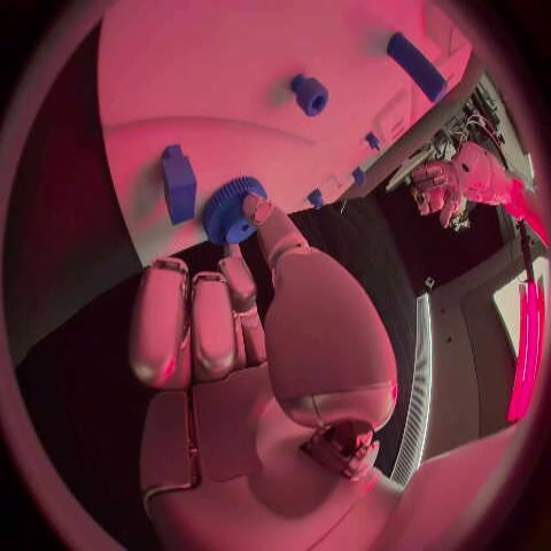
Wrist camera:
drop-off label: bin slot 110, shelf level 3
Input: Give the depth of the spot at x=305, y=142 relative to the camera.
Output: about 108 mm
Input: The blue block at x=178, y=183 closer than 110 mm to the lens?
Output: yes
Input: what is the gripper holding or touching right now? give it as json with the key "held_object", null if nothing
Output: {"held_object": "blue gear"}
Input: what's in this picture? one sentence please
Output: a fisheye view from a robot's wrist shows its hand at a blue gear on a pale surface with other blue parts around, all under pinkish light, and another robot hand off to the right.
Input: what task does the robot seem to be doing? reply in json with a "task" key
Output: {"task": "handling a blue gear among other blue parts on a pale surface"}
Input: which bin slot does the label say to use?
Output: the label says bin slot 110.
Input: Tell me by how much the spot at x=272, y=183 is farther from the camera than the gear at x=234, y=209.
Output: about 27 mm
